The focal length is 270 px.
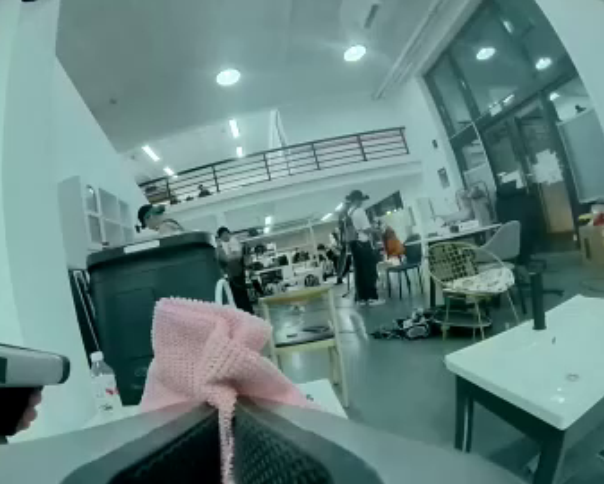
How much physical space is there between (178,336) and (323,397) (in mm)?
672

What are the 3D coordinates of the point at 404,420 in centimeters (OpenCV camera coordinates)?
(54.4, 85.6, 119.2)

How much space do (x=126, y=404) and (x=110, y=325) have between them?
1.046 feet

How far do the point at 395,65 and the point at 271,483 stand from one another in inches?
312.78

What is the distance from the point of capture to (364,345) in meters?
2.378

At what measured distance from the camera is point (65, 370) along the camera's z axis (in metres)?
0.140

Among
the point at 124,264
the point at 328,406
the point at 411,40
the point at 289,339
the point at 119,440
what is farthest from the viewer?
the point at 411,40

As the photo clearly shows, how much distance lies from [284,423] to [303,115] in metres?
7.646

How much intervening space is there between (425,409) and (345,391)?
43.5 cm

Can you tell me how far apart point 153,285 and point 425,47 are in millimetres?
7411

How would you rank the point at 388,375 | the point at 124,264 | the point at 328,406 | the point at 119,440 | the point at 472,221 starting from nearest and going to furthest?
the point at 119,440
the point at 328,406
the point at 124,264
the point at 388,375
the point at 472,221

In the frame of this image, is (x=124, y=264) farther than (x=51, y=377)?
Yes

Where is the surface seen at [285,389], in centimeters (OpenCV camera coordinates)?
(-0.5, 6.1, 10.2)

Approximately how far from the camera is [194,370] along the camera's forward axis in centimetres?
9.5

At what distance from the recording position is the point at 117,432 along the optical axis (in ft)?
0.179

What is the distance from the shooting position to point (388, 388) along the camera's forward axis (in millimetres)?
1548

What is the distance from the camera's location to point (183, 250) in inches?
36.93

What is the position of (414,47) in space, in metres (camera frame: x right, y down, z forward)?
(2.777, -4.416, 5.605)

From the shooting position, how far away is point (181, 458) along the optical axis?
0.063 m

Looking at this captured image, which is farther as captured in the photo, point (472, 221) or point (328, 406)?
point (472, 221)

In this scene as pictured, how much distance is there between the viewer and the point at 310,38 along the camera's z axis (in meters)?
5.066

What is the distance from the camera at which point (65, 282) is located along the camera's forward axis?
2.085ft

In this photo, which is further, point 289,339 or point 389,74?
point 389,74
